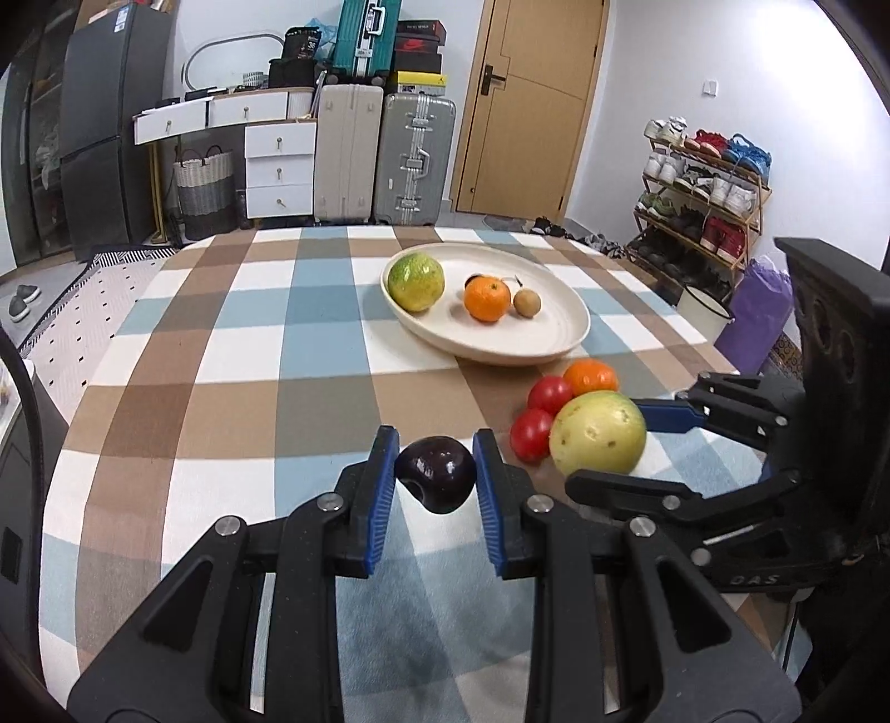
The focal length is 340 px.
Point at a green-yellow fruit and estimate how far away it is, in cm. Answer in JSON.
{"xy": [416, 282], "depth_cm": 26.7}
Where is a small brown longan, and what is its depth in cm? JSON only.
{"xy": [526, 303], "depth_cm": 31.2}
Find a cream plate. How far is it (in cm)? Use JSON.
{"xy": [550, 333], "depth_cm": 31.0}
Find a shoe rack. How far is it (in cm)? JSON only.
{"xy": [701, 188], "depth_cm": 104.4}
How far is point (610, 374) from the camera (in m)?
0.220
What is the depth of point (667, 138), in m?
1.137
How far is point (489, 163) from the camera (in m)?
2.059
